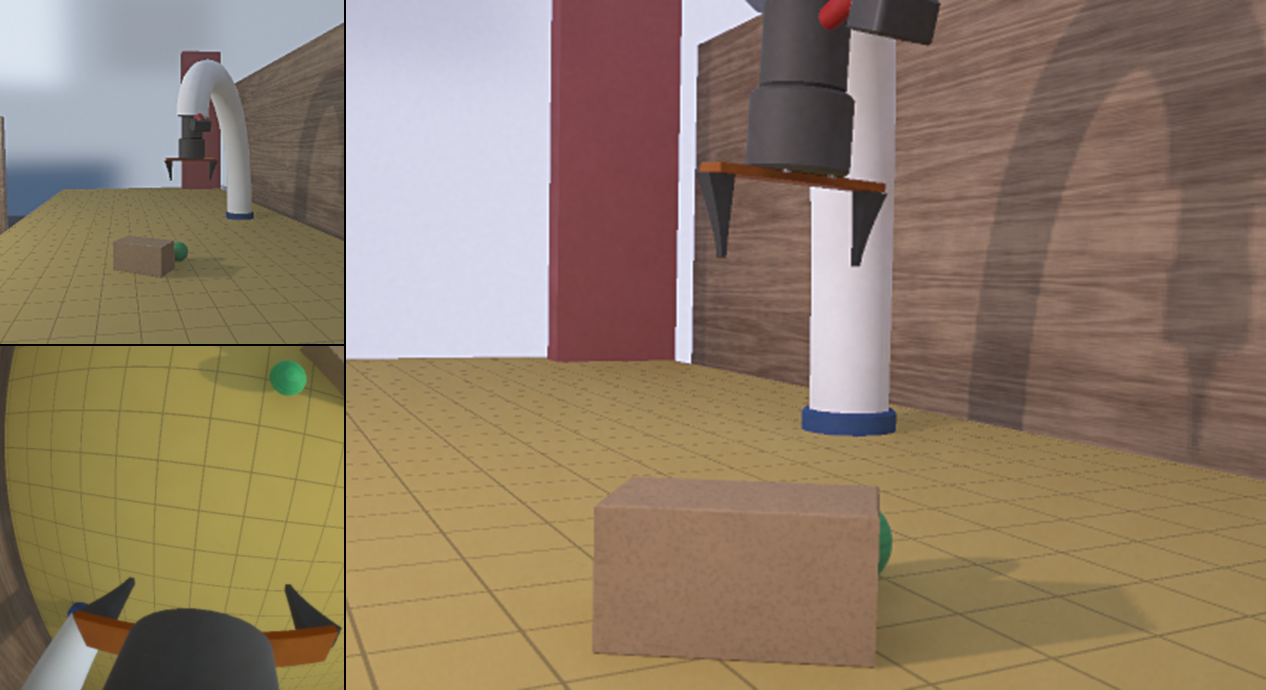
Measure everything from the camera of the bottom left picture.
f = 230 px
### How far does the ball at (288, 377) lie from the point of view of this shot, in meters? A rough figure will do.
Roughly 0.17 meters from the viewpoint.

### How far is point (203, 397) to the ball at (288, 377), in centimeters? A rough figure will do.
Estimated: 10 centimeters.

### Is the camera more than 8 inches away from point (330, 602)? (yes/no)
Yes

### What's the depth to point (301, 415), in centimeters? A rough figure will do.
I'd estimate 21 centimeters.

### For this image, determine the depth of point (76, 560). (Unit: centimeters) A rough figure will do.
Around 36 centimeters.

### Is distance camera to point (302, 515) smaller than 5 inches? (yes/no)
No

